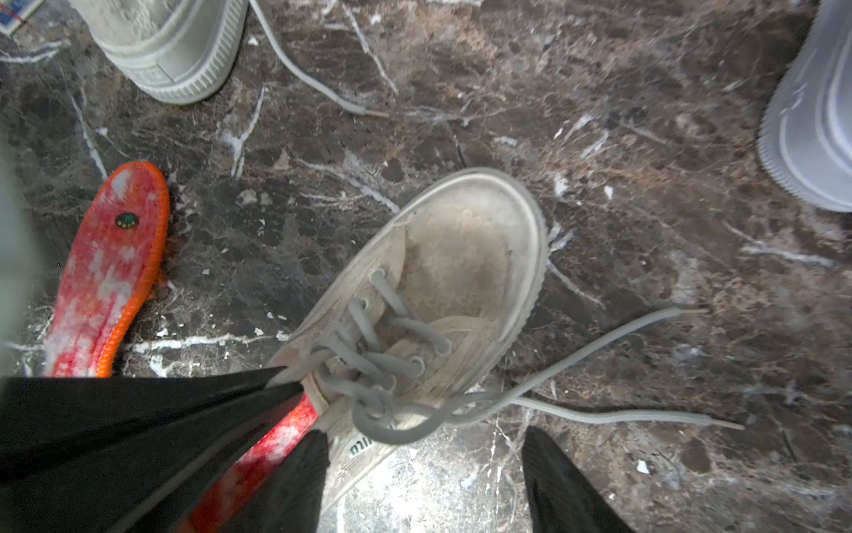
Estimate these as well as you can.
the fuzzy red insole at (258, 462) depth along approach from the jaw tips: 5 cm
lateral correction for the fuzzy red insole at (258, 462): left
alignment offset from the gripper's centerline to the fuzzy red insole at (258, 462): 10 cm left; 9 cm down
